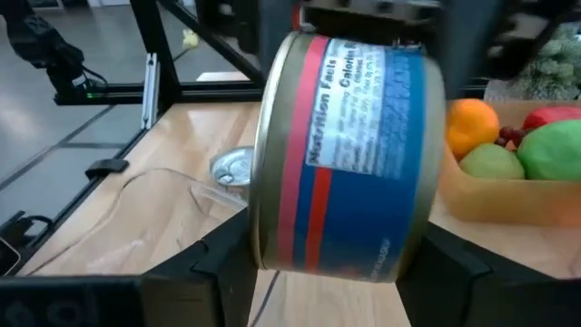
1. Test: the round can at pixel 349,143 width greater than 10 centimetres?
No
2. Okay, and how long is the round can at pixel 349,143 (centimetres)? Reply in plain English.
The longest visible dimension of the round can at pixel 349,143 is 6.6 centimetres.
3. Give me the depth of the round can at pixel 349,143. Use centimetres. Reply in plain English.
The round can at pixel 349,143 is at a depth of 7.0 centimetres.
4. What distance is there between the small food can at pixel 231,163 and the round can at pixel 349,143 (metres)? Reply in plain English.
As the crow flies, the small food can at pixel 231,163 to the round can at pixel 349,143 is 0.326 metres.
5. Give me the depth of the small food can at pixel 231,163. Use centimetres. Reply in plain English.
Measured from the camera, the small food can at pixel 231,163 is 38.2 centimetres away.
